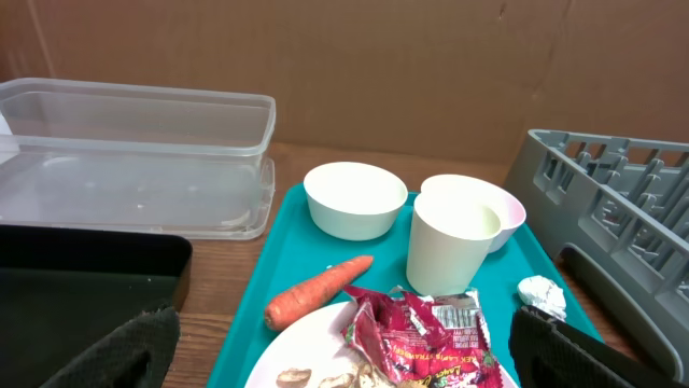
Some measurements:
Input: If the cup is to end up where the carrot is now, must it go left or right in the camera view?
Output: left
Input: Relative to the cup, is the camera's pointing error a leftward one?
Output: yes
